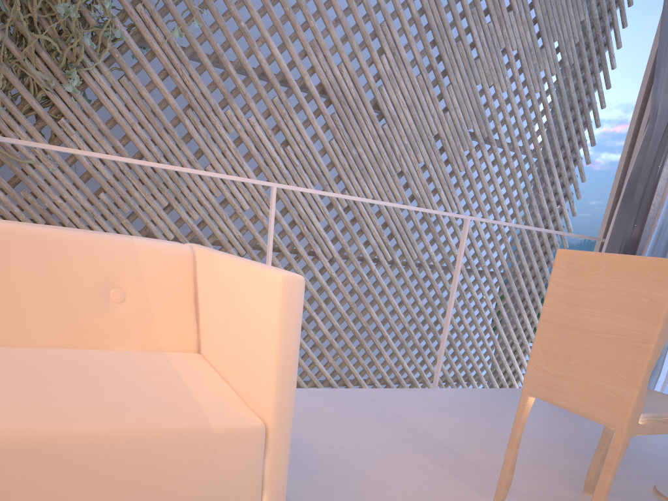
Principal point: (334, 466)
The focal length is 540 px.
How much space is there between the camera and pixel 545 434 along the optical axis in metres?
1.34

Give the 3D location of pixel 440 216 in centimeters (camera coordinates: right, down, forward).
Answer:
(66, -155, 333)

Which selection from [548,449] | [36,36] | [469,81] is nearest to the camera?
[548,449]

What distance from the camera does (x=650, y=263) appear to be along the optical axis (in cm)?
64

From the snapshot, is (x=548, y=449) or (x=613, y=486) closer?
(x=613, y=486)

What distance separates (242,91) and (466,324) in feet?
6.62

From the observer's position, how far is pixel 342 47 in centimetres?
266

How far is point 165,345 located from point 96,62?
214 centimetres

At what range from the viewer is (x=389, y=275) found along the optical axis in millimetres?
3317

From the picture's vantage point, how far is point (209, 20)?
3.40 metres

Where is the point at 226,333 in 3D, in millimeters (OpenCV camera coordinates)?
(-134, -167, 673)

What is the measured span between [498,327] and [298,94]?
2.09 m

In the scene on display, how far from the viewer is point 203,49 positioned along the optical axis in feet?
11.3

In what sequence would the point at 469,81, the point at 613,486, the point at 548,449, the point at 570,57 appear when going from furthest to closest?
the point at 570,57 > the point at 469,81 > the point at 548,449 > the point at 613,486

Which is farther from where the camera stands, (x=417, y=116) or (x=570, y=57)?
(x=570, y=57)

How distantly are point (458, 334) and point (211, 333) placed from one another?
3310mm

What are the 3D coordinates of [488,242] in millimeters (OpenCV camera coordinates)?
(1063, -1533, 3684)

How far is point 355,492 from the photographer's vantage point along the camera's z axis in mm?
897

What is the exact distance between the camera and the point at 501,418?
143 cm

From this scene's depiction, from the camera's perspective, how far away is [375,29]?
2.71 metres

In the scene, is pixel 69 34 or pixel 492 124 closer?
pixel 69 34

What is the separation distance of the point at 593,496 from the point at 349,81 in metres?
2.84

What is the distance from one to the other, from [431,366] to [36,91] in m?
2.61
